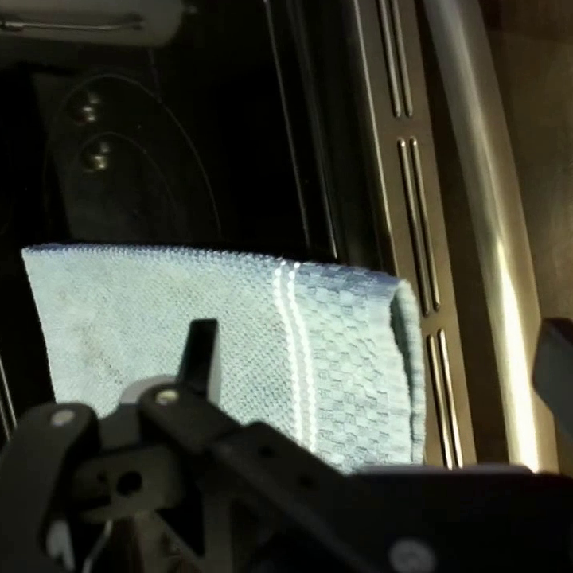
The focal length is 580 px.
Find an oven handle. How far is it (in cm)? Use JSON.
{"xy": [458, 34], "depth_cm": 29.0}
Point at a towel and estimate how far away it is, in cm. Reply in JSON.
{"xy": [320, 333], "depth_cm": 29.8}
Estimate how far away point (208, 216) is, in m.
0.362
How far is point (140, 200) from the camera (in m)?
0.407
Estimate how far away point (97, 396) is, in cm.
47.1
